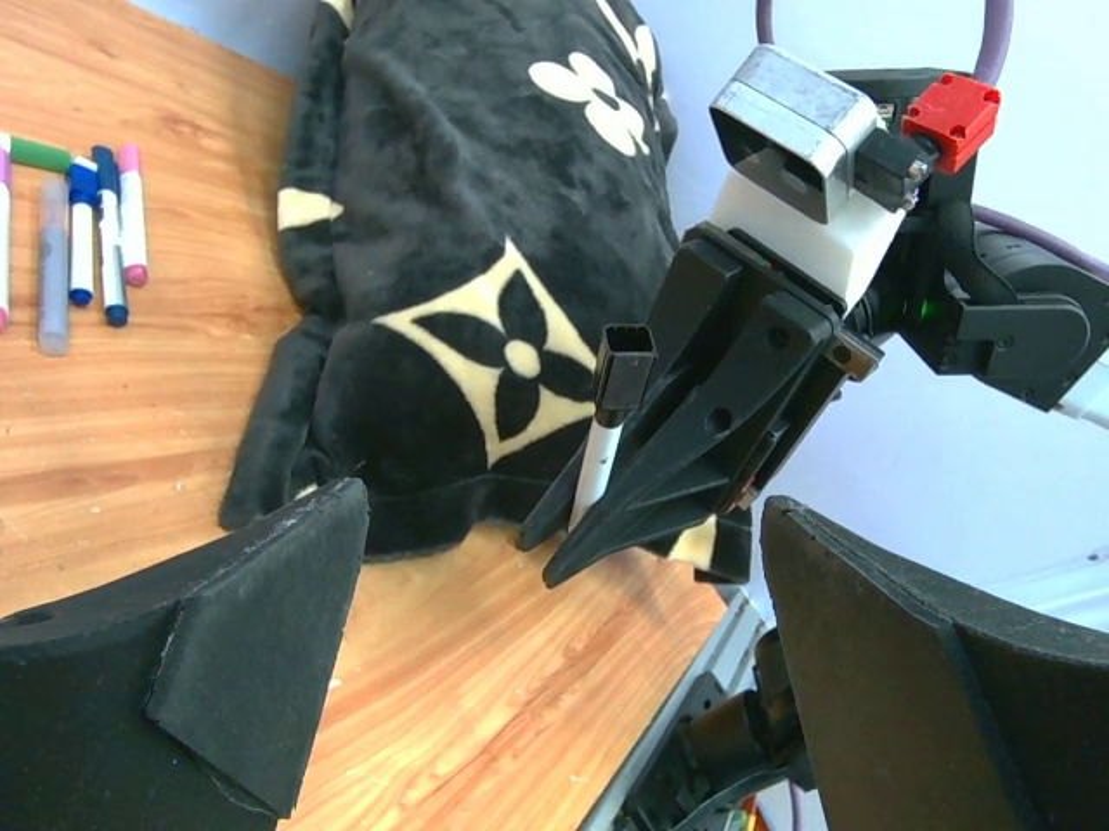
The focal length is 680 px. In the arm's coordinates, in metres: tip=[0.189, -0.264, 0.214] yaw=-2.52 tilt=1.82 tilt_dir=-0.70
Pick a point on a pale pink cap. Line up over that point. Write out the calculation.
Pale pink cap: pixel (129, 154)
Going straight down, the gripper lands: below the image
Offset right in the image ~ -0.216 m
Offset up in the image ~ 0.322 m
Image right, in the arm's axes = (cos(yaw), sin(yaw)) = (cos(-2.52), sin(-2.52)) = (-0.813, -0.582)
Image up, in the arm's axes = (-sin(yaw), cos(yaw)) = (0.582, -0.813)
Move = offset right * image right + offset up * image up = -0.216 * (-0.813, -0.582) + 0.322 * (0.582, -0.813) = (0.363, -0.136) m
Goal = tip + move = (0.189, -0.264) + (0.363, -0.136) = (0.552, -0.400) m
Length of the move = sqrt(0.363**2 + (-0.136)**2) = 0.388 m
Lined up before moving (within 0.02 m)? 0.388 >= 0.02, so no
